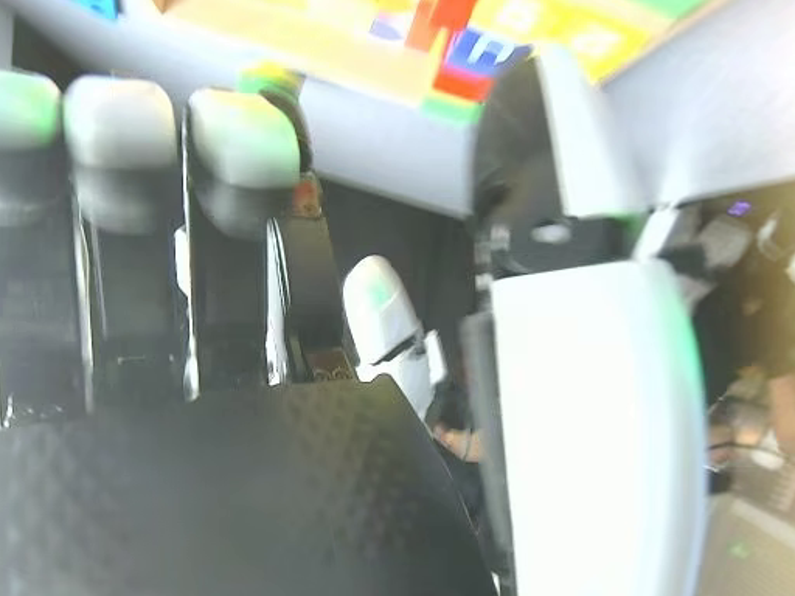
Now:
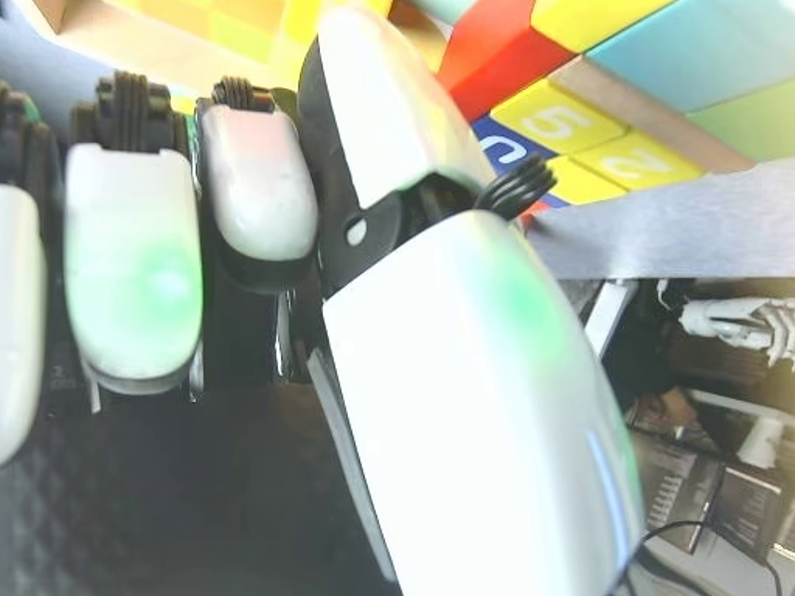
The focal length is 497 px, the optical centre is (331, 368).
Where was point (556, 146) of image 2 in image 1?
[531, 35]
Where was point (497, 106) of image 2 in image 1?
[476, 7]
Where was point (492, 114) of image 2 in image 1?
[475, 15]
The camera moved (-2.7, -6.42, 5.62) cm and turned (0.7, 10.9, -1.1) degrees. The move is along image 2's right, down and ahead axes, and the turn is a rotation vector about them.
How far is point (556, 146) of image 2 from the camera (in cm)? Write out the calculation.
In image 1: (531, 35)
Lens distortion: too large to triangulate
Estimated depth ≈ 16.2 cm
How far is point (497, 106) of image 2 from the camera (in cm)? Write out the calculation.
In image 1: (476, 7)
Lens distortion: too large to triangulate
Estimated depth ≈ 14.9 cm
